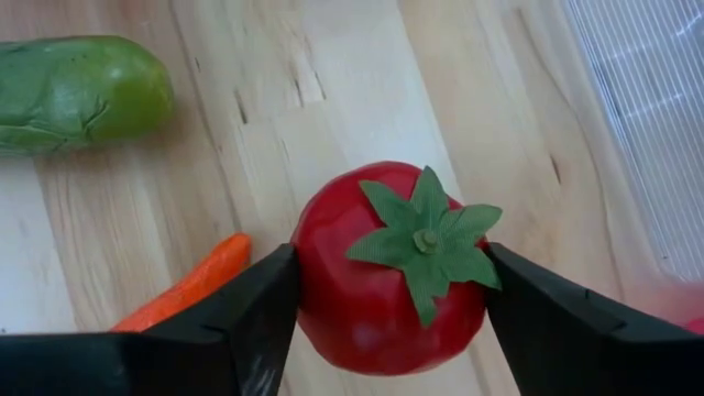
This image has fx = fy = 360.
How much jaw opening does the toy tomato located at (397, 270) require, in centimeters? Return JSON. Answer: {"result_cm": 5.0}
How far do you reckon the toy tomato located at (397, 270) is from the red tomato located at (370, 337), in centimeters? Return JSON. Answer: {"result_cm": 1.8}
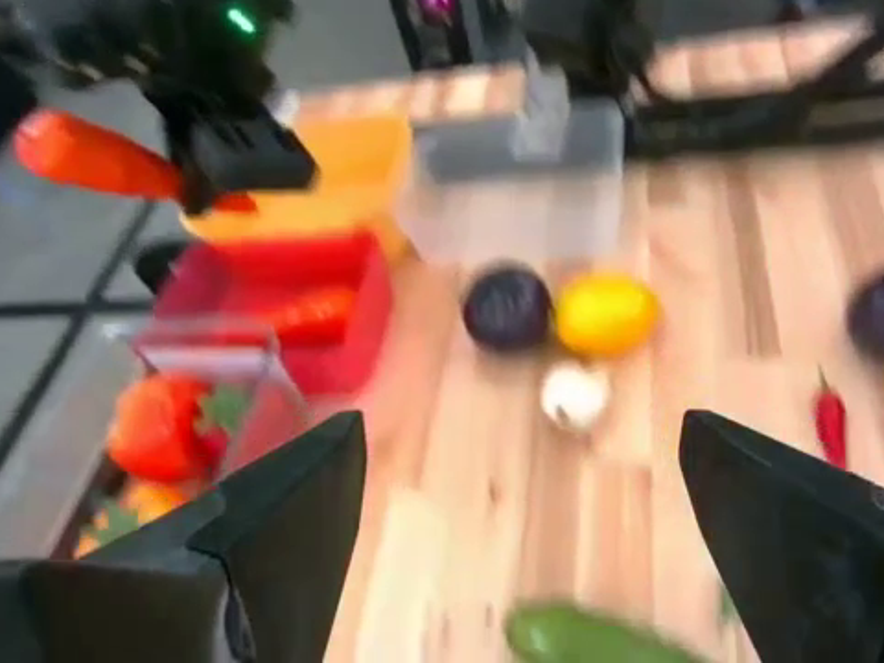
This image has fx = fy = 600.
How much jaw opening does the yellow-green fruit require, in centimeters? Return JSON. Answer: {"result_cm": 7.0}
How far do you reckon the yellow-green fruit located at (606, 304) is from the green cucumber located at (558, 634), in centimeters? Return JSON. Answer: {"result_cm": 21.1}
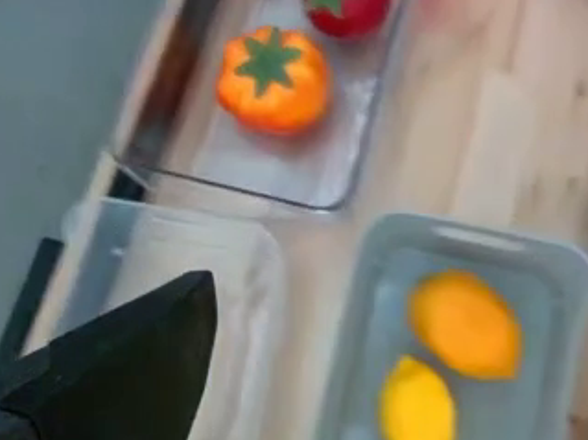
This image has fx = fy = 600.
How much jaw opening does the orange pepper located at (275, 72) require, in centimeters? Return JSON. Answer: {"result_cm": 7.7}
